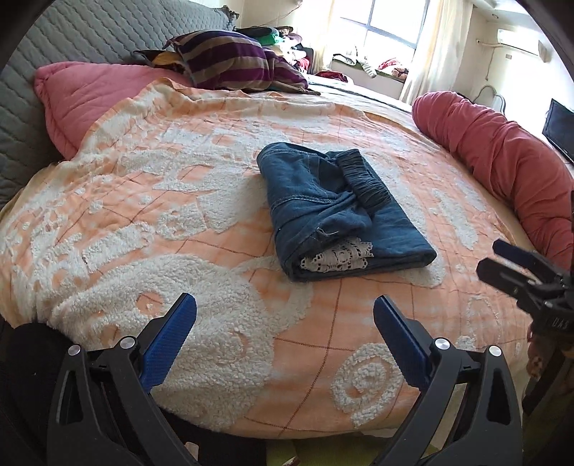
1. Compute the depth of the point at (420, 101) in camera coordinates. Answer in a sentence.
The point at (420, 101) sits 69.8 cm from the camera.
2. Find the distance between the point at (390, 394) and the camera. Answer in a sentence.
Seen from the camera, the point at (390, 394) lies at a depth of 13.3 cm.
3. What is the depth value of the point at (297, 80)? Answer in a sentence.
The point at (297, 80) has a depth from the camera of 75.8 cm.
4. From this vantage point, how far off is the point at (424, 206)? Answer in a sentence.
The estimated depth of the point at (424, 206) from the camera is 34.1 cm.
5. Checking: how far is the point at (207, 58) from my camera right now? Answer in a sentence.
From the viewpoint of this photo, the point at (207, 58) is 49.6 cm away.
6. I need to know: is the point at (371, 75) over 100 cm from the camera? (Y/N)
Y
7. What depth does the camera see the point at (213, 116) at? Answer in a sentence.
The point at (213, 116) sits 47.7 cm from the camera.
